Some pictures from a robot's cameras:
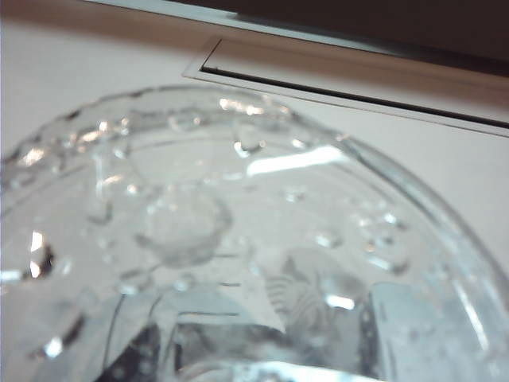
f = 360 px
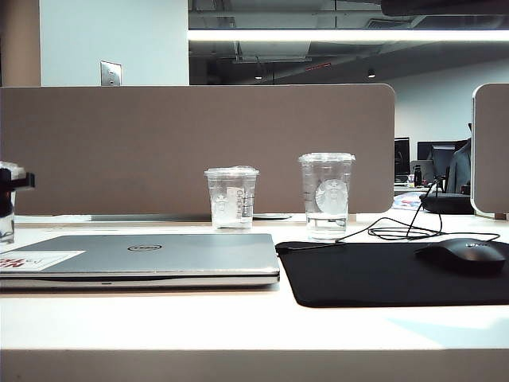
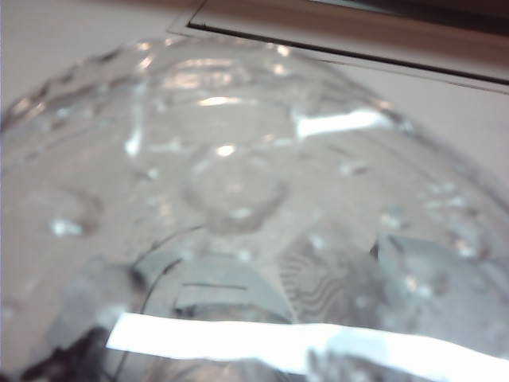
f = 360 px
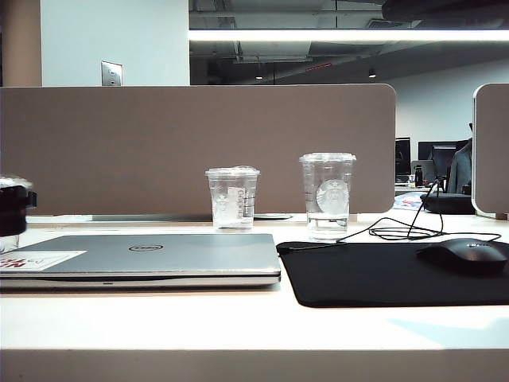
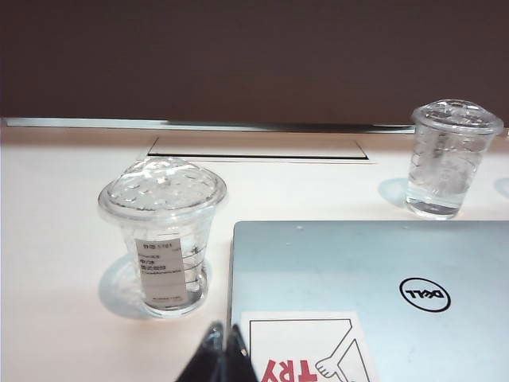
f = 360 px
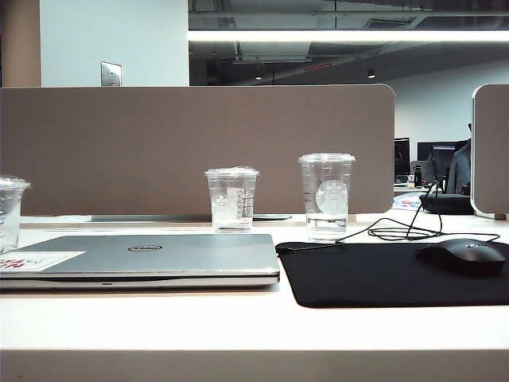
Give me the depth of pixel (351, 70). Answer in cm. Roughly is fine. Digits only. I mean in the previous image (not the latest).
67
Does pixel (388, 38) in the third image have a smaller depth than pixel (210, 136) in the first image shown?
No.
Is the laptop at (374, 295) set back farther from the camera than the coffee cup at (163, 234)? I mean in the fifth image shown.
Yes.
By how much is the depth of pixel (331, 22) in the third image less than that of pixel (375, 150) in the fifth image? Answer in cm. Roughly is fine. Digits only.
25
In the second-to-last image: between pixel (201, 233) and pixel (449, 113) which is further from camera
pixel (449, 113)
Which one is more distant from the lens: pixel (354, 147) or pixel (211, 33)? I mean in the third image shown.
pixel (211, 33)
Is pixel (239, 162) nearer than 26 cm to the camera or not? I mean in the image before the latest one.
No.
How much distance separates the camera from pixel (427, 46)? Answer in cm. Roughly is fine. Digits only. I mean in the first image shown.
45
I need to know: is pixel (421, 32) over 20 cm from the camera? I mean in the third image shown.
Yes.
